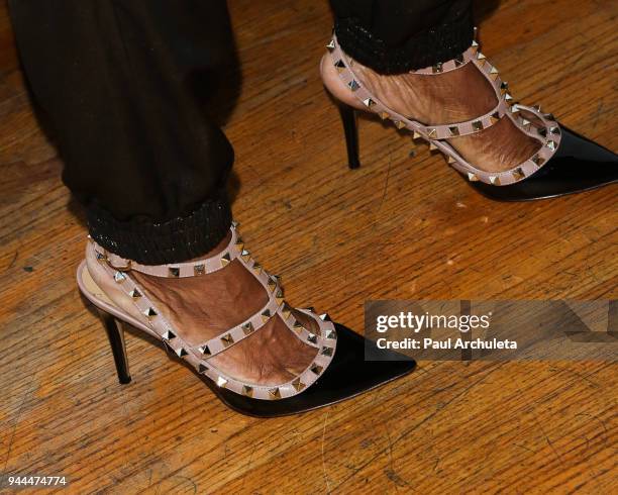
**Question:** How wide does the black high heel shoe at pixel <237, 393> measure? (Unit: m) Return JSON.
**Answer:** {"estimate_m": 0.090}

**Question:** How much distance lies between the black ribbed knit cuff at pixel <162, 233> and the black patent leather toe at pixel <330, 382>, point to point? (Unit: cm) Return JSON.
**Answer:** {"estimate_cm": 16.8}

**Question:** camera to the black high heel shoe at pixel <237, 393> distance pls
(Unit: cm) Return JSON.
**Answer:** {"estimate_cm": 99.5}

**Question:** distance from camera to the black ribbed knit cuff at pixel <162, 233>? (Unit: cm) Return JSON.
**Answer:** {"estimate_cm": 91.8}

